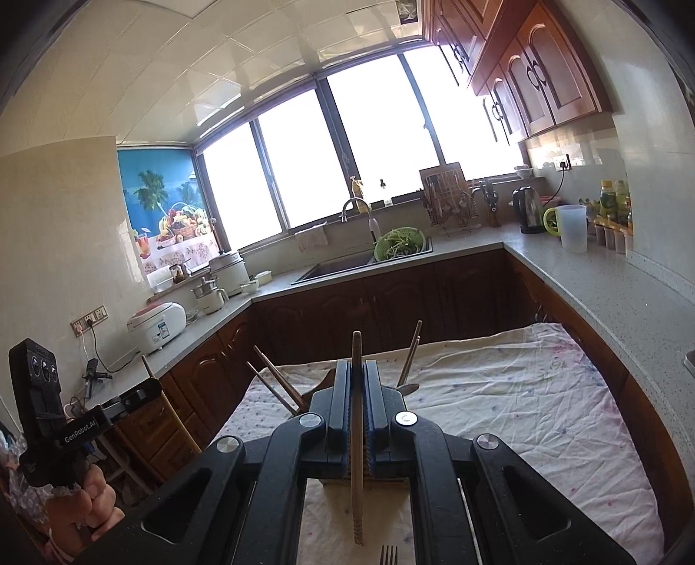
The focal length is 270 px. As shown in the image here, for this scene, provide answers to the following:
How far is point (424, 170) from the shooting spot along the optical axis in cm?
144.7

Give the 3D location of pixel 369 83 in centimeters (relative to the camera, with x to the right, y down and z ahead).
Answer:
(12.3, -161.9, 153.5)

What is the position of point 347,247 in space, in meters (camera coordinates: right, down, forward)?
(-0.041, -0.351, 1.848)

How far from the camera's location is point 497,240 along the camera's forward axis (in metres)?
1.12

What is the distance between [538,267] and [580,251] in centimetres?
22.6

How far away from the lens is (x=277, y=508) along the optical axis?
4.3 centimetres

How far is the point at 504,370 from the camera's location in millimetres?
448

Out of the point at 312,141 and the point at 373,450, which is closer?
the point at 373,450

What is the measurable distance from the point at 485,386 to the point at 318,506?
35.5cm

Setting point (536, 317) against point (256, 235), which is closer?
point (536, 317)

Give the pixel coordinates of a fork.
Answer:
(388, 554)

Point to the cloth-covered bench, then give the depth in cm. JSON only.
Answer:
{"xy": [521, 413], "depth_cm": 34.1}

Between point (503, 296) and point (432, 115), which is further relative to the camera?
point (432, 115)

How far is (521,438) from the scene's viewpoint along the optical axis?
30.0 centimetres

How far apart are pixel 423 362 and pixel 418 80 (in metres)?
1.97

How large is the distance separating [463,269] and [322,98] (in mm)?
1669

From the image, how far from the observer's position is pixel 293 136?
72.36 inches

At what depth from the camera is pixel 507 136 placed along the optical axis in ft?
3.66

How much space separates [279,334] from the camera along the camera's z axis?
1595 millimetres
